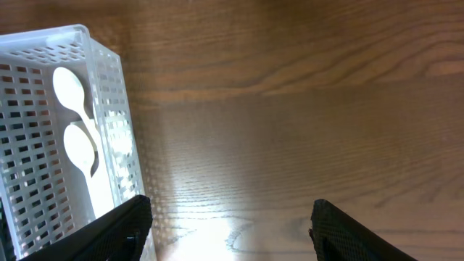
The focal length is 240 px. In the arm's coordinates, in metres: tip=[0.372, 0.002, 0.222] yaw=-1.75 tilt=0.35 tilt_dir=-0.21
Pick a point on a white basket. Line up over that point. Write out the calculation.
White basket: pixel (44, 192)
Spot straight below the gripper: (228, 141)
Error right in the image ≈ -0.230 m
Error up in the image ≈ -0.060 m
Image right, in the arm's axes = (cos(yaw), sin(yaw)) = (cos(-1.75), sin(-1.75)) = (-0.178, -0.984)
Image up, in the arm's axes = (-sin(yaw), cos(yaw)) = (0.984, -0.178)
Move = error right × image right + error up × image up = -0.230 × (-0.178, -0.984) + (-0.060) × (0.984, -0.178) = (-0.018, 0.237) m
Goal = tip + move = (0.372, 0.002) + (-0.018, 0.237) = (0.354, 0.239) m
Distance to move = √((-0.018)² + 0.237²) = 0.238 m
Lined up to begin with (within 0.02 m)? 0.238 ≥ 0.02, so no
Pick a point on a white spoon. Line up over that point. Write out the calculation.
White spoon: pixel (77, 145)
Spot straight below the gripper: (228, 141)
Error right in the image ≈ -0.202 m
Error up in the image ≈ -0.004 m
Image right, in the arm's axes = (cos(yaw), sin(yaw)) = (cos(-1.75), sin(-1.75)) = (-0.178, -0.984)
Image up, in the arm's axes = (-sin(yaw), cos(yaw)) = (0.984, -0.178)
Move = error right × image right + error up × image up = -0.202 × (-0.178, -0.984) + (-0.004) × (0.984, -0.178) = (0.032, 0.199) m
Goal = tip + move = (0.372, 0.002) + (0.032, 0.199) = (0.404, 0.201) m
Distance to move = √(0.032² + 0.199²) = 0.202 m
Lined up to begin with (within 0.02 m)? 0.202 ≥ 0.02, so no
